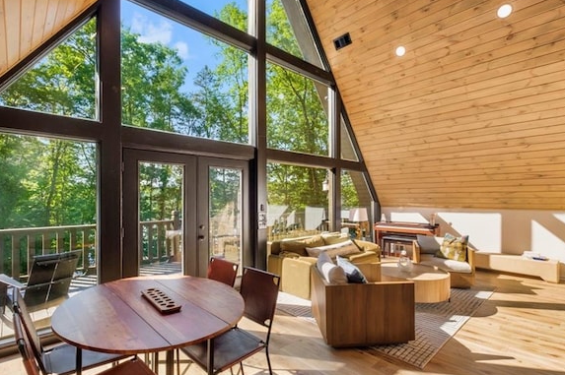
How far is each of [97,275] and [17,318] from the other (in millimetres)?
1788

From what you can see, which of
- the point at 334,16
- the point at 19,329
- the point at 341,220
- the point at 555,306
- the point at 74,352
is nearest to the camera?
the point at 19,329

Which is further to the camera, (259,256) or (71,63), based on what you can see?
(259,256)

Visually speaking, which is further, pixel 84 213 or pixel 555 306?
pixel 555 306

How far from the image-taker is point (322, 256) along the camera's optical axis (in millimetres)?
3344

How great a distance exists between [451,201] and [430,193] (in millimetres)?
437

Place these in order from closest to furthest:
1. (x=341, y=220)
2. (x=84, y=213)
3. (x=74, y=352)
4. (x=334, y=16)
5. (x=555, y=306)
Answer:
(x=74, y=352)
(x=84, y=213)
(x=555, y=306)
(x=334, y=16)
(x=341, y=220)

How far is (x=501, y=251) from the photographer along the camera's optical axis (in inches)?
222

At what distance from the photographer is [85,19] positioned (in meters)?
2.94

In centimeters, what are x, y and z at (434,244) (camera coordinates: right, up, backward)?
(267, -101, -509)

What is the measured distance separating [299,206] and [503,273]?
13.0 ft

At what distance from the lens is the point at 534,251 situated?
5258mm

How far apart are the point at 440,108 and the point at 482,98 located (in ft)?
1.94

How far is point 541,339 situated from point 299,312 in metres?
2.48

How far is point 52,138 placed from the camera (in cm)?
278

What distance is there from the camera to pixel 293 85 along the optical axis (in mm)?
5426

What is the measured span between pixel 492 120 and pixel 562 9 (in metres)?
1.53

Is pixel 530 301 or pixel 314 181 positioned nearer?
pixel 530 301

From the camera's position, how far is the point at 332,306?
264cm

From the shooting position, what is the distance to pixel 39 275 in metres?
2.73

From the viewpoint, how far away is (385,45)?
15.4 feet

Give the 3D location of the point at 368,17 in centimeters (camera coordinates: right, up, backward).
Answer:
(133, 265, -459)

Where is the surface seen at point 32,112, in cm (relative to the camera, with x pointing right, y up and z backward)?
(-225, 67, -260)
